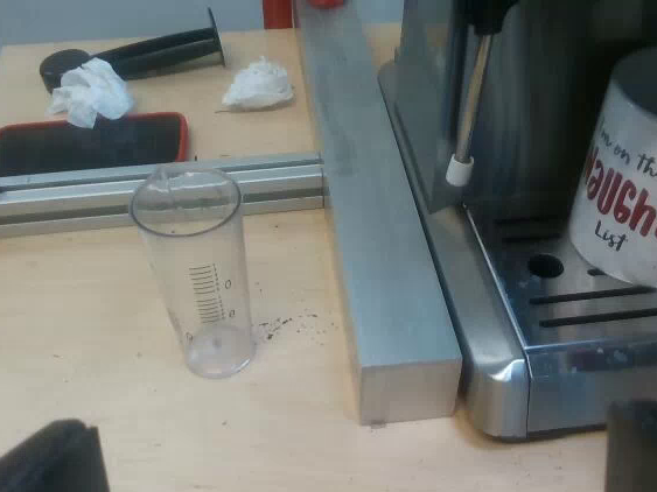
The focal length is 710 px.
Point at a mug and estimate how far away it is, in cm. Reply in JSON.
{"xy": [644, 175], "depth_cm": 32.2}
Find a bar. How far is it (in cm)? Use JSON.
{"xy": [377, 234], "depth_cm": 40.4}
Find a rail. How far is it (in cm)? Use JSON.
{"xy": [90, 196], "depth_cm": 46.4}
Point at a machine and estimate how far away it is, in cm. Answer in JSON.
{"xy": [501, 373], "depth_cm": 33.5}
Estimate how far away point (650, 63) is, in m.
0.333
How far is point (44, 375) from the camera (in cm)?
40.0
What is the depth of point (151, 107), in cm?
58.3
